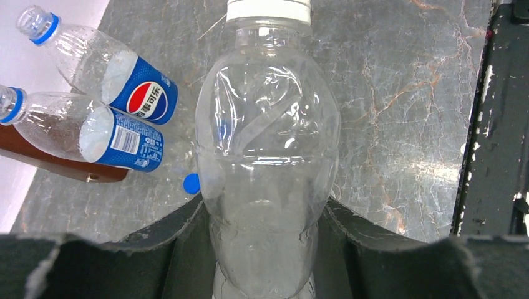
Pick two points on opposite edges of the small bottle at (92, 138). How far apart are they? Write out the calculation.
Physical span: about 6.2 cm
Opposite edges: (88, 162), (100, 102)
Apparent span = sqrt((100 - 88)^2 + (162 - 102)^2) = 61 px
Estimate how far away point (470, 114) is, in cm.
29.1
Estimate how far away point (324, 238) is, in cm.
9.5
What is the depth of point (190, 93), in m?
0.44
